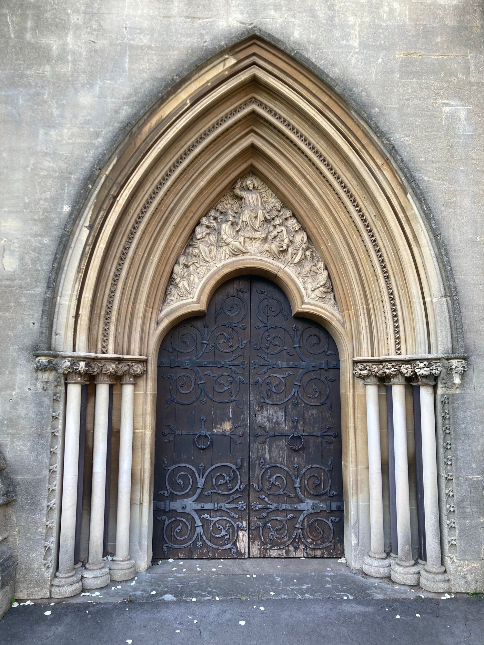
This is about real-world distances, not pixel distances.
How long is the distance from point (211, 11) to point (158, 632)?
5569 mm

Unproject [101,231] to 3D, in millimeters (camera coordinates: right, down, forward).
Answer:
(-1320, -858, 4195)

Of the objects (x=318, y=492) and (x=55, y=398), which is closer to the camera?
(x=55, y=398)

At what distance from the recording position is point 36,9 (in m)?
4.34

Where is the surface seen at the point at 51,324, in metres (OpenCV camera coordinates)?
(-1.71, 0.02, 3.99)

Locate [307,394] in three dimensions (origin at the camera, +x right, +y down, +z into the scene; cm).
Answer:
(73, 80, 495)

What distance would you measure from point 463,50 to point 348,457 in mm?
4285

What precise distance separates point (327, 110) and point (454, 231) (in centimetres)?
172

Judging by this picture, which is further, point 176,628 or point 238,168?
point 238,168

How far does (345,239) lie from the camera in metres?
4.78

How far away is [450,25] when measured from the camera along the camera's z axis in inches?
178

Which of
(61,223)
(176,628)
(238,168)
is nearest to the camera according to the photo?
(176,628)

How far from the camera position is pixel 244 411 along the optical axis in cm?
489

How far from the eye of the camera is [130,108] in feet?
14.1

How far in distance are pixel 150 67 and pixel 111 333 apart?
103 inches

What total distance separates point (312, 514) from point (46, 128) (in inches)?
186

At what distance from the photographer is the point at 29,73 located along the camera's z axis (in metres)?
4.27

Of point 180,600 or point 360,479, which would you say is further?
point 360,479

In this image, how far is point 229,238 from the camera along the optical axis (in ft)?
16.2

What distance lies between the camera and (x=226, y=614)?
3623 mm

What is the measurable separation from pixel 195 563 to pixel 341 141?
14.8ft

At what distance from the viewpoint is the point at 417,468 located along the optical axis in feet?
14.0

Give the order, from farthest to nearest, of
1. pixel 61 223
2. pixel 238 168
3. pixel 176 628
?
pixel 238 168, pixel 61 223, pixel 176 628
